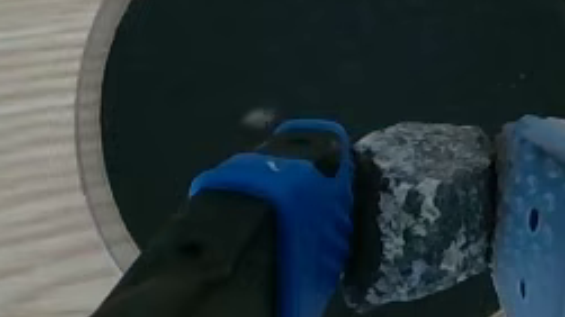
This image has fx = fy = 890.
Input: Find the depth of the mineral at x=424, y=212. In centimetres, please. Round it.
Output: roughly 14 centimetres
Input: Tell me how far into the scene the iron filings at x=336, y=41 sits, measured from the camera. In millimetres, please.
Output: roughly 158 millimetres
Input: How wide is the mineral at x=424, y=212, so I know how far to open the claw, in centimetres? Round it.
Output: roughly 2 centimetres
